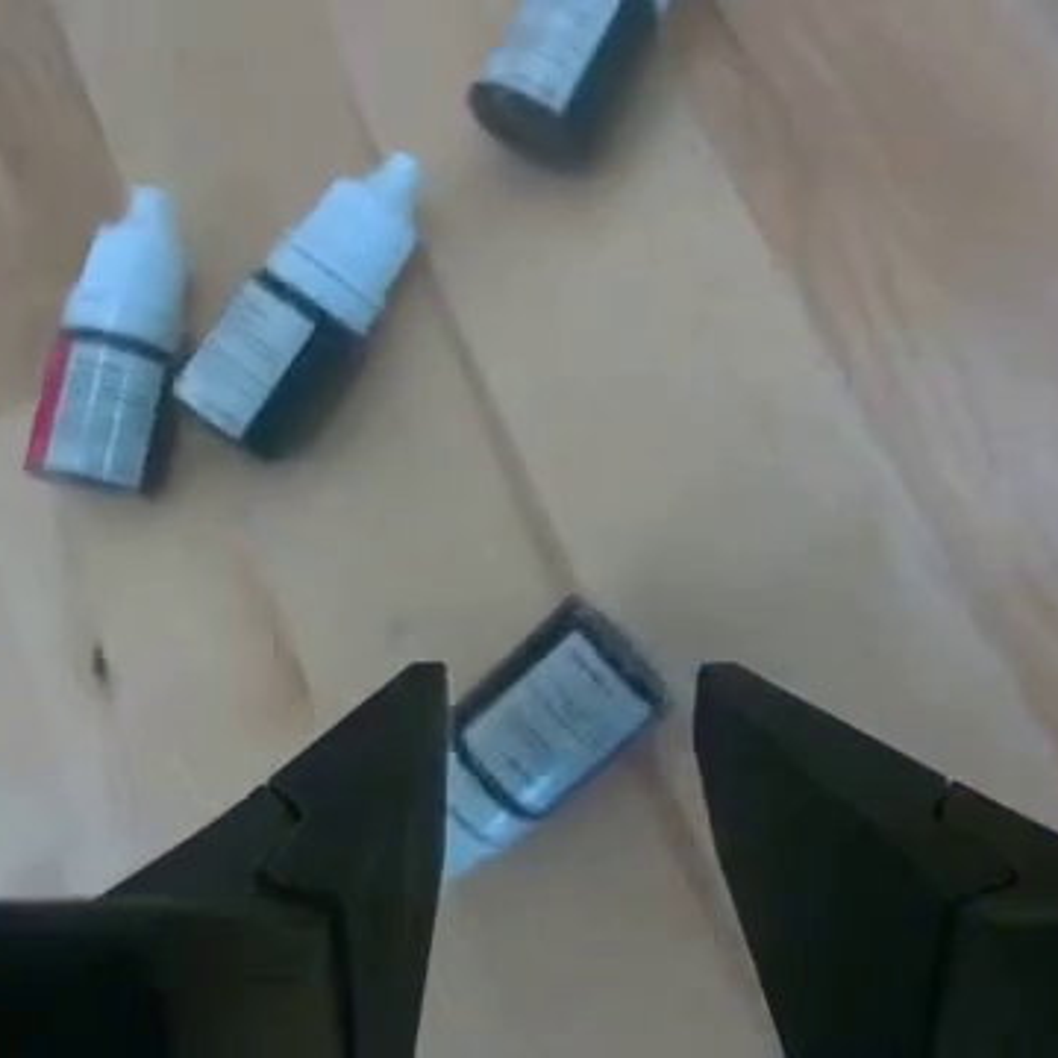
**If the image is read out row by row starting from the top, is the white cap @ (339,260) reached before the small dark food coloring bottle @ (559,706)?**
Yes.

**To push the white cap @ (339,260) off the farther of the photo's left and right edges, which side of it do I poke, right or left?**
Left.

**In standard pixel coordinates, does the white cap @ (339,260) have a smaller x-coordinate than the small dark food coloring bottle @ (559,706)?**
Yes.

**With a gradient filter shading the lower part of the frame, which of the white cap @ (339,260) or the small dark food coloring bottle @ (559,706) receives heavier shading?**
The small dark food coloring bottle.

